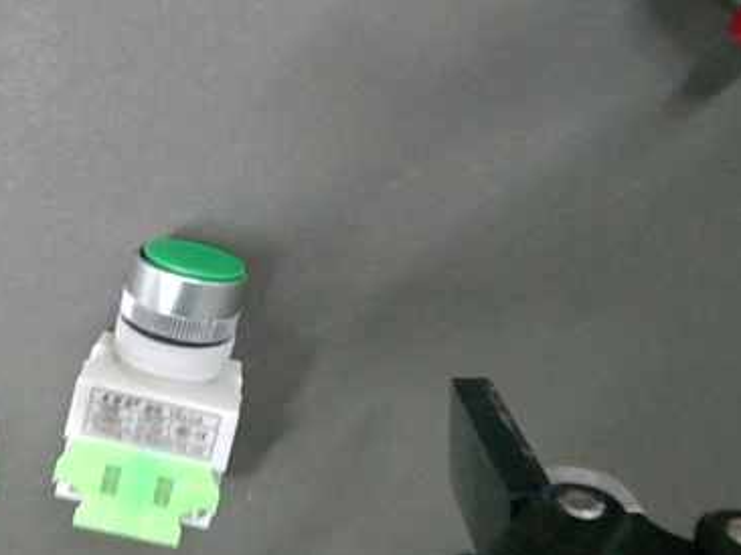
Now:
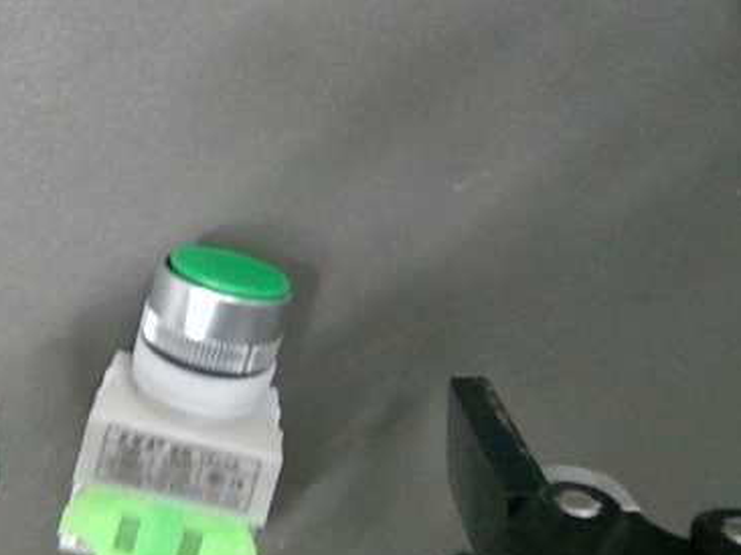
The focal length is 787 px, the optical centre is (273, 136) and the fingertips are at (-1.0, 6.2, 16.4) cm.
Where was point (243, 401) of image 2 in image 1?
[206, 366]
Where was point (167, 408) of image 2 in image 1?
[142, 373]
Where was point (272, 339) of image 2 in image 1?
[231, 314]
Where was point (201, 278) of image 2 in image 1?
[169, 264]
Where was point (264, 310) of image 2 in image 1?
[222, 290]
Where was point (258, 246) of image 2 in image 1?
[220, 238]
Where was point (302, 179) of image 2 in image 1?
[258, 181]
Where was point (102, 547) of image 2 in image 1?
[90, 492]
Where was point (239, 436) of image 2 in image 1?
[204, 396]
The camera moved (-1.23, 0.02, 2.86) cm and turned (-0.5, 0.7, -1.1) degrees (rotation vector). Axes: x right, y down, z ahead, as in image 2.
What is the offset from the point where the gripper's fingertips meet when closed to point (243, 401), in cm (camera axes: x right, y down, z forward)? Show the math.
Same point in image 1: (206, 366)
Lens distortion: small
Without the rotation = (206, 366) rotated by (0.5, -0.7, 1.1) degrees = (192, 357)
Shift in x = 192 - 243 = -51 px
Pixels from centre = 192 - 273 = -81 px
Depth = (focal length * move right - pixels from centre * move ahead) / shift = (787 * (-1.23) - (-81) * 2.86) / (-51) = (-968.01 - (-231.66)) / (-51) = -736.35 / (-51) = 14.4 cm
Right of the camera = (x - centre x) * depth / focal length = (243 - 273) * 14.4 / 787 = -0.5 cm
Down from the camera = (y - centre y) * depth / focal length = (401 - 136) * 14.4 / 787 = 4.8 cm
Offset = (right, down, depth) - fingertips = (-0.5, 4.8, 14.4) - (-1.0, 6.2, 16.4) = (0.5, -1.4, -2.0) cm
Would the fingertips close on that exact spot? maybe
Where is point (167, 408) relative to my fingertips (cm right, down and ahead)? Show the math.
Same point in image 1: (142, 373)
Lens distortion: small
Without the rotation = (142, 373) rotated by (0.5, -0.7, 1.1) degrees = (128, 363)
Shift in y = 363 - 408 = -45 px
Pixels from centre = 363 - 136 = 227 px
Depth = (focal length * move down - pixels from centre * move ahead) / shift = (787 * 0.02 - 227 * 2.86) / (-45) = (15.74 - 649.22) / (-45) = -633.48 / (-45) = 14.1 cm
Right of the camera = (x - centre x) * depth / focal length = (167 - 273) * 14.1 / 787 = -1.9 cm
Down from the camera = (y - centre y) * depth / focal length = (408 - 136) * 14.1 / 787 = 4.9 cm
Offset = (right, down, depth) - fingertips = (-1.9, 4.9, 14.1) - (-1.0, 6.2, 16.4) = (-0.9, -1.3, -2.3) cm
Would the fingertips close on that exact spot? maybe
